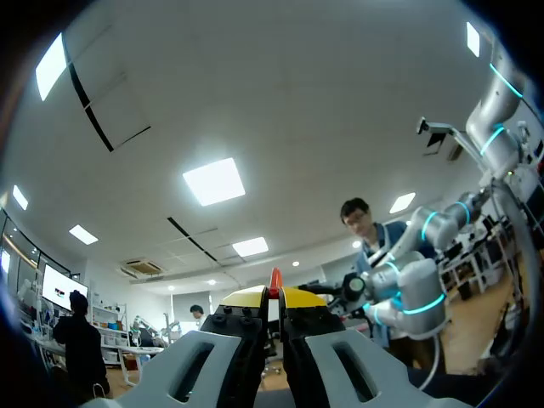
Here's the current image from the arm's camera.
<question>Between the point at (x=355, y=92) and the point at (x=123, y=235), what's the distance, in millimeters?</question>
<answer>About 3757 millimeters.</answer>
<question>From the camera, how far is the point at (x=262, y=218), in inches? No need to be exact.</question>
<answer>About 109 inches.</answer>
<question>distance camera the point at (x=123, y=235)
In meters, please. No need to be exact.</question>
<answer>About 2.17 meters.</answer>
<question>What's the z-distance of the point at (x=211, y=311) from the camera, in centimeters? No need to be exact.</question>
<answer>About 484 centimeters.</answer>
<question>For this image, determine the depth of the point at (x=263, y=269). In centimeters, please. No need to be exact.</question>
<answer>About 444 centimeters.</answer>
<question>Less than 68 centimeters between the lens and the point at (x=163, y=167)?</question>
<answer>No.</answer>
